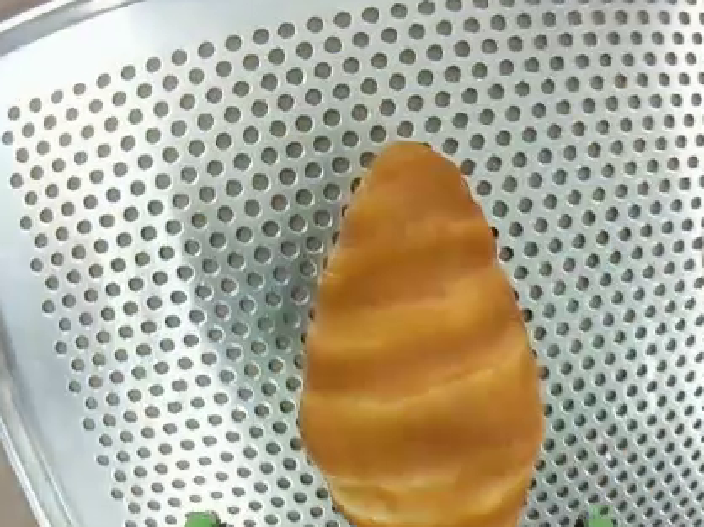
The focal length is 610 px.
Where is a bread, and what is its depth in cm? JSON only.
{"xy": [421, 411], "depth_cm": 15.1}
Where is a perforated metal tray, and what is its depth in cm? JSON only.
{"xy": [140, 150], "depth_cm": 16.2}
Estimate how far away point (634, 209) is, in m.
0.19
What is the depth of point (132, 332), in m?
0.18
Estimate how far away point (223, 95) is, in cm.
16.0
